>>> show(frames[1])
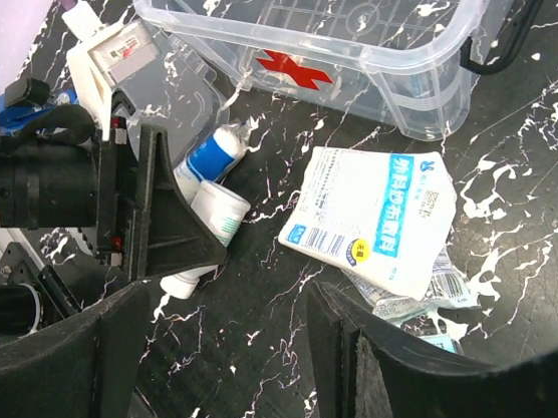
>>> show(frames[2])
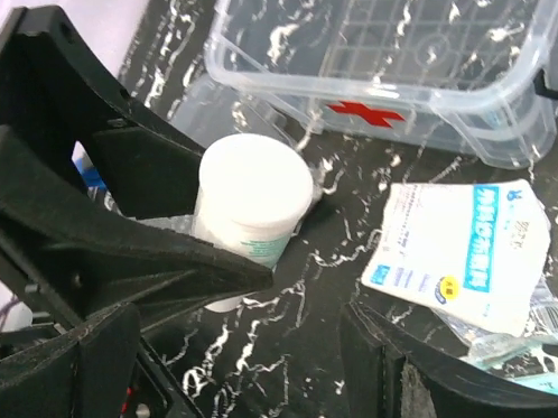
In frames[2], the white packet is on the right.
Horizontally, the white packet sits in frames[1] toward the right.
